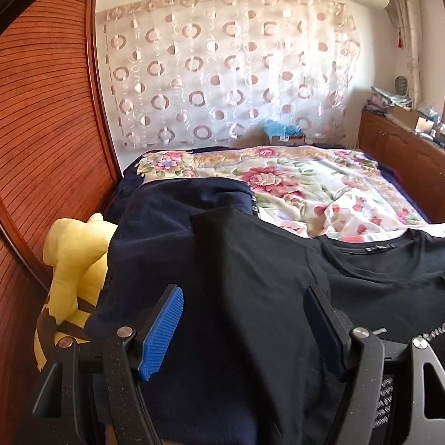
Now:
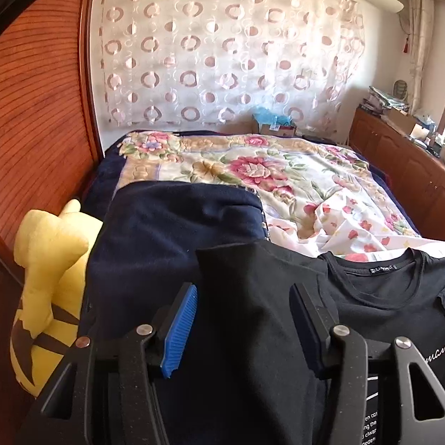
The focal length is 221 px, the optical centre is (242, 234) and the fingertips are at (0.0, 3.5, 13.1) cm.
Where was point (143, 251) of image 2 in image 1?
[153, 228]
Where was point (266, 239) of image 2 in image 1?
[252, 215]
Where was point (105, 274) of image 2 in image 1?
[123, 246]
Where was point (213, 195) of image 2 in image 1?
[209, 184]
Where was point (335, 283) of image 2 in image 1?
[328, 259]
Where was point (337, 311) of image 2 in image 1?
[328, 282]
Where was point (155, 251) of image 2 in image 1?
[162, 227]
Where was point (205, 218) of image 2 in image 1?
[203, 203]
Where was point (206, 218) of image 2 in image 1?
[203, 203]
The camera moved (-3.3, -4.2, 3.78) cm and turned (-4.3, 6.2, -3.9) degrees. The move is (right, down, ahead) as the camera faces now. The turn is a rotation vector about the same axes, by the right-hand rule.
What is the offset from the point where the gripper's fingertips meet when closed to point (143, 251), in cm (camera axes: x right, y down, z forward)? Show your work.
Same point in image 1: (153, 228)
Lens distortion: small
Without the rotation = (153, 228) rotated by (4.3, -6.2, 3.9) degrees = (124, 203)
Disparity in y = 203 - 251 = -48 px
Pixels from centre = 203 - 234 = -31 px
Depth = (focal length × move down - pixels from centre × move ahead) / disparity = (221 × (-4.2) - (-31) × 3.78) / (-48) = (-928.2 - (-117.18)) / (-48) = -811.02 / (-48) = 16.9 cm
Right of the camera ≈ -8.2 cm
Down from the camera ≈ 1.3 cm
Offset = (right, down, depth) - fingertips = (-8.2, 1.3, 16.9) - (0.0, 3.5, 13.1) = (-8.2, -2.2, 3.8) cm
If I closed now, would that point be between the fingertips? no
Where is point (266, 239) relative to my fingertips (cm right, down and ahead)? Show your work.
Same point in image 1: (252, 215)
Lens distortion: small
Without the rotation = (252, 215) rotated by (4.3, -6.2, 3.9) degrees = (230, 198)
Disparity in y = 198 - 239 = -41 px
Pixels from centre = 198 - 234 = -36 px
Depth = (focal length × move down - pixels from centre × move ahead) / disparity = (221 × (-4.2) - (-36) × 3.78) / (-41) = (-928.2 - (-136.08)) / (-41) = -792.12 / (-41) = 19.3 cm
Right of the camera = (x - centre x) × depth / focal length = (266 - 242) × 19.3 / 221 = 2.1 cm
Down from the camera = (y - centre y) × depth / focal length = (239 - 234) × 19.3 / 221 = 0.4 cm
Offset = (right, down, depth) - fingertips = (2.1, 0.4, 19.3) - (0.0, 3.5, 13.1) = (2.1, -3.1, 6.2) cm
If I closed now, would that point be between the fingertips? no
